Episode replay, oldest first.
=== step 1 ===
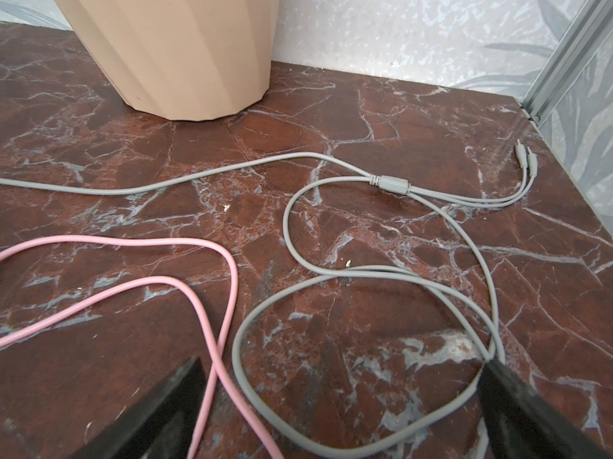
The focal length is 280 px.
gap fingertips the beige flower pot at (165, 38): 24 cm
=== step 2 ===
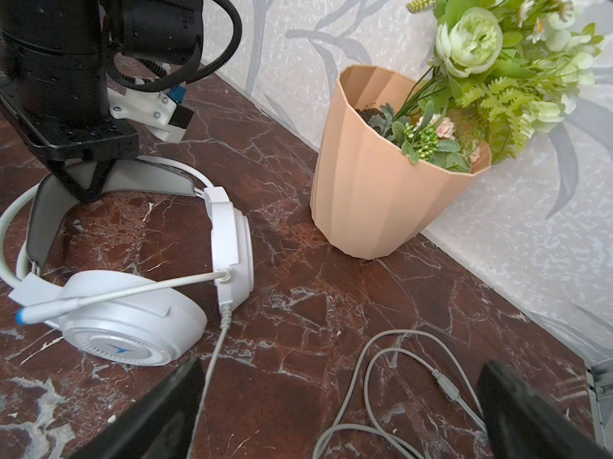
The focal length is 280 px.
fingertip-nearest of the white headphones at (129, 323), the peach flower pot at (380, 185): the white headphones
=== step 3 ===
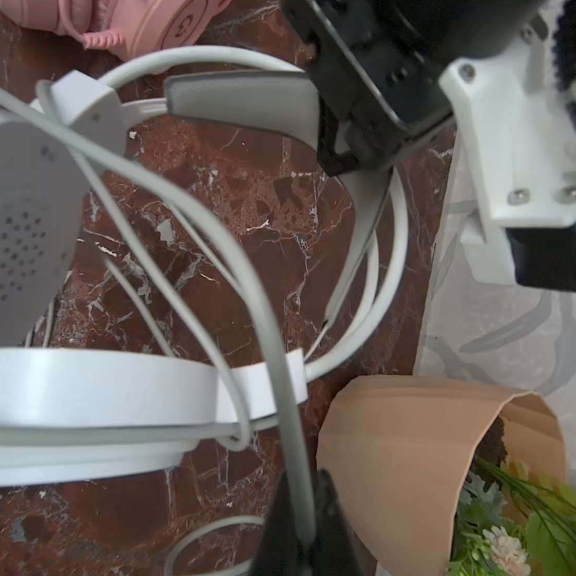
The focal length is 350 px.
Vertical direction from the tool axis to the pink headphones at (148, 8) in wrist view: up
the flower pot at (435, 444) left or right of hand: right
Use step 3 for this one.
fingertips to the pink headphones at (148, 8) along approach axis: 21 cm
